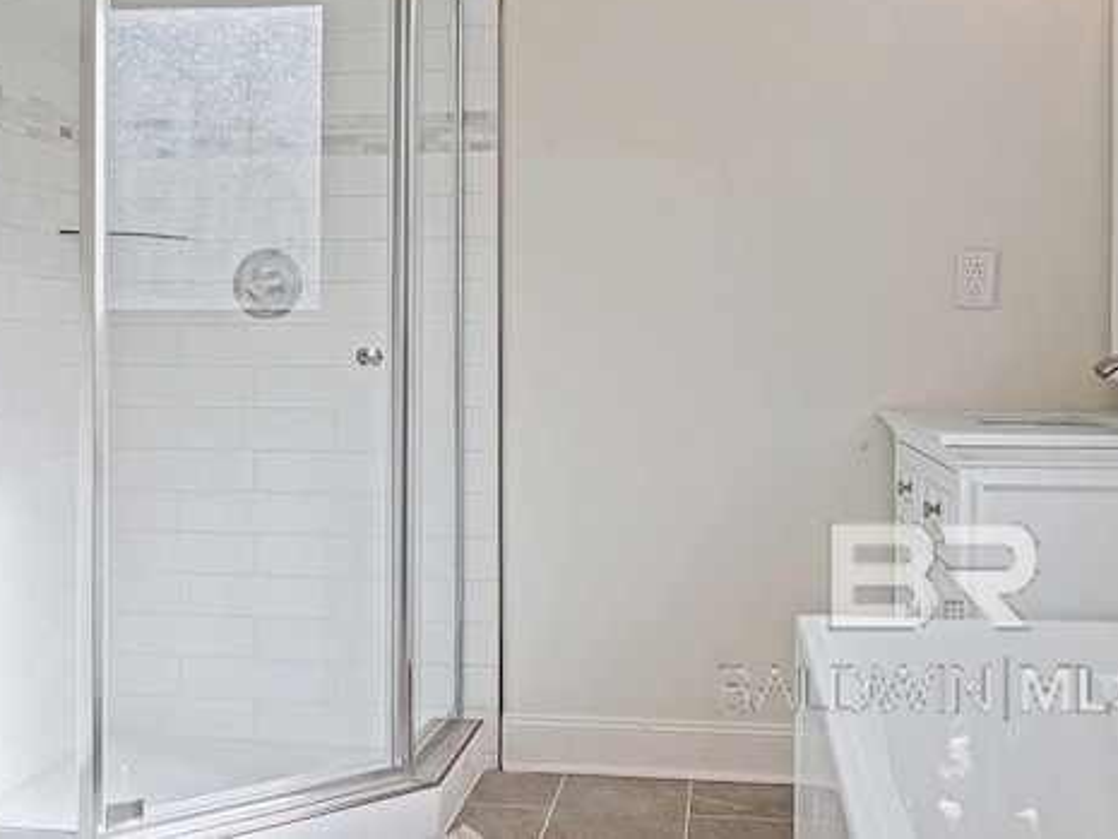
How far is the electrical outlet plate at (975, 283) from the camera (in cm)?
297.5
